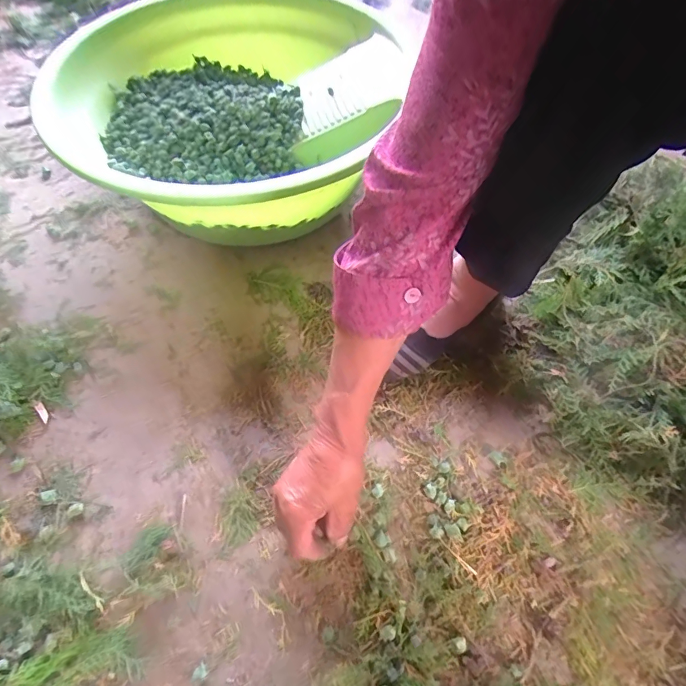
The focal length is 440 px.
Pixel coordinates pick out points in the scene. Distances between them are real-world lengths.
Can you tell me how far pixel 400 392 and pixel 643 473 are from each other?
0.843ft

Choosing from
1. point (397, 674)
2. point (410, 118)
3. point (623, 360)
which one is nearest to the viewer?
point (410, 118)

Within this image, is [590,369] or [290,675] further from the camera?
[590,369]

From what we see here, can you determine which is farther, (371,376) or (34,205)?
(34,205)

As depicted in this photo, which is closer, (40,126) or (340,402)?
(340,402)

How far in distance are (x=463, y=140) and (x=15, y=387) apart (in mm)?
498

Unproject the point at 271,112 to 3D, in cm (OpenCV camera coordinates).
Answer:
(-9.5, -31.1, 58.2)

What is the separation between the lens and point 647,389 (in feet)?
1.547

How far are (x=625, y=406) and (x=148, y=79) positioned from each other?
780mm

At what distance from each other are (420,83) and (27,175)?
2.371ft

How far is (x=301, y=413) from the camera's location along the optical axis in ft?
1.593

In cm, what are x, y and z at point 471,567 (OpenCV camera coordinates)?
(11.7, 20.4, 39.7)

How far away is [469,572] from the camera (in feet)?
1.301

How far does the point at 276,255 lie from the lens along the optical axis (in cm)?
60.0

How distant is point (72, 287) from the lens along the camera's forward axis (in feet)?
1.887

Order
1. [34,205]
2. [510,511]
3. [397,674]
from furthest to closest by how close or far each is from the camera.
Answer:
[34,205] → [510,511] → [397,674]

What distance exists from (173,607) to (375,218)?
1.225 ft

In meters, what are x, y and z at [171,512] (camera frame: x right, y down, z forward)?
(-0.167, 0.166, 0.432)

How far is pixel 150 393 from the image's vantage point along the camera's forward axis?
497 mm

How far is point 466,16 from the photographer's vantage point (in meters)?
0.208

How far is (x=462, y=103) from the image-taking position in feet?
0.779

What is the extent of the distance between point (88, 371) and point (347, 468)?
0.338 m

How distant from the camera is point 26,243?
2.040ft
